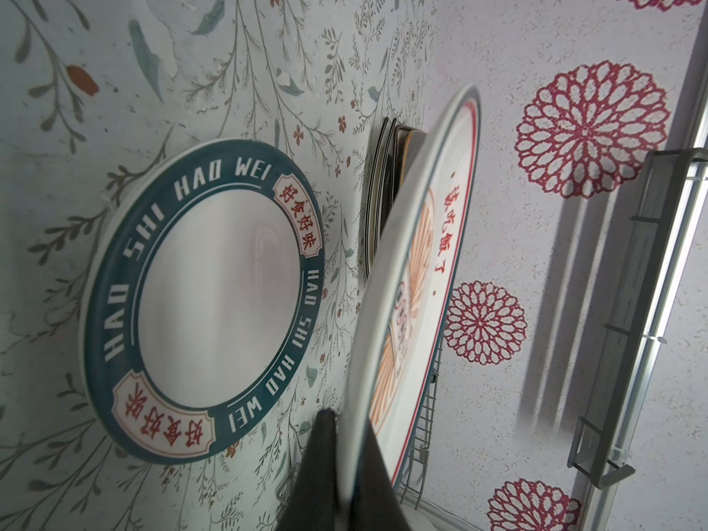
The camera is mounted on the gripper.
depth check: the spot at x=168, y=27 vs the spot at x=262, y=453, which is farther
spot at x=262, y=453
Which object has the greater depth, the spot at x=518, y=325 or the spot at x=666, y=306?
spot at x=518, y=325
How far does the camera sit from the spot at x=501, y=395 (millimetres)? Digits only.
650
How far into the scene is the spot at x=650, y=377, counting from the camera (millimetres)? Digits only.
511
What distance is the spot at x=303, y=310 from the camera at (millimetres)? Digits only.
263
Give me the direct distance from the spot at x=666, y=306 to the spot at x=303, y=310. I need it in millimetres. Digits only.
583
